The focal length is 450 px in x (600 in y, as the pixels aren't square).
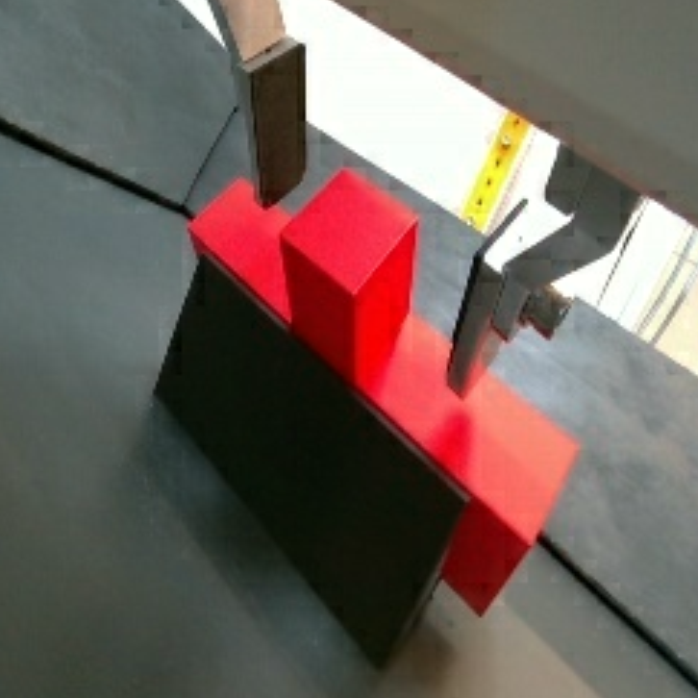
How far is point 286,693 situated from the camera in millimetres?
110

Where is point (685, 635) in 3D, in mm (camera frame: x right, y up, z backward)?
(218, -140, -296)

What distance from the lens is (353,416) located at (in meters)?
0.143

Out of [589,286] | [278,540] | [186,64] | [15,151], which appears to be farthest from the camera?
[589,286]

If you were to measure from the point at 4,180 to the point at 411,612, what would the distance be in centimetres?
29.9

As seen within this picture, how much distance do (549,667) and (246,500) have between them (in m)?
0.144

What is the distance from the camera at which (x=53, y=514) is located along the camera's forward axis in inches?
4.30

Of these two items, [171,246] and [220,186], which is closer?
[171,246]

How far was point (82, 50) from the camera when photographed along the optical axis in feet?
1.319

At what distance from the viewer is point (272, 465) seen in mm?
155

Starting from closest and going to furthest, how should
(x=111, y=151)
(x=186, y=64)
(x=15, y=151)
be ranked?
1. (x=15, y=151)
2. (x=111, y=151)
3. (x=186, y=64)

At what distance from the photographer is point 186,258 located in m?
0.373

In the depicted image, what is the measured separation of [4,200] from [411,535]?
0.855 ft

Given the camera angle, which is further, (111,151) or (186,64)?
(186,64)

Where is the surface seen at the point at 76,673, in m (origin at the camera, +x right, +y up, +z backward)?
(-0.053, -0.048, -0.085)

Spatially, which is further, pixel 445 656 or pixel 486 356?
pixel 445 656

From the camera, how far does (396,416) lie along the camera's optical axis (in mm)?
143

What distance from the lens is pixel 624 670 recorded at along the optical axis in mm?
241

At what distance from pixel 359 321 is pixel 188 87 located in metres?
0.483

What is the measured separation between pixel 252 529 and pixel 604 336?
0.380m

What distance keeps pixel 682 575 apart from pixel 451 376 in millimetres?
292

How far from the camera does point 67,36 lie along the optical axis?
39.0 centimetres

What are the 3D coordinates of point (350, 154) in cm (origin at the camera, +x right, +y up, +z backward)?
(0.2, 17.5, -54.3)
